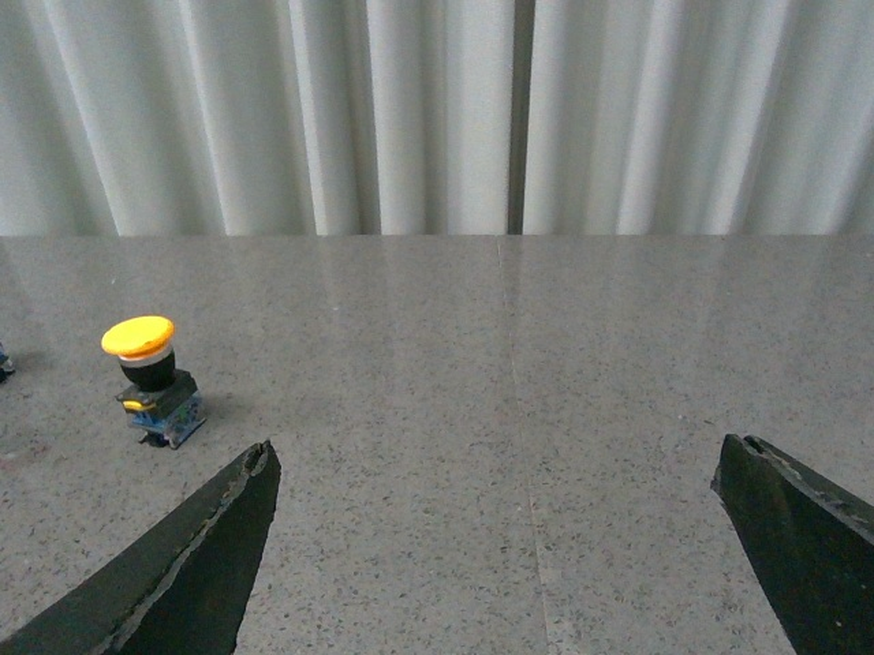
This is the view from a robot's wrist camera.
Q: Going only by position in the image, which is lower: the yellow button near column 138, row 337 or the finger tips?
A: the finger tips
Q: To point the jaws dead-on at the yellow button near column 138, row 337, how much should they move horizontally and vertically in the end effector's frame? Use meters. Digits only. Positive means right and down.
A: (-0.181, 0.088)
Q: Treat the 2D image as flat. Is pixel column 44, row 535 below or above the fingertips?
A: below
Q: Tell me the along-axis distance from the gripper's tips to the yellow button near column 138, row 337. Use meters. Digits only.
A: 0.192
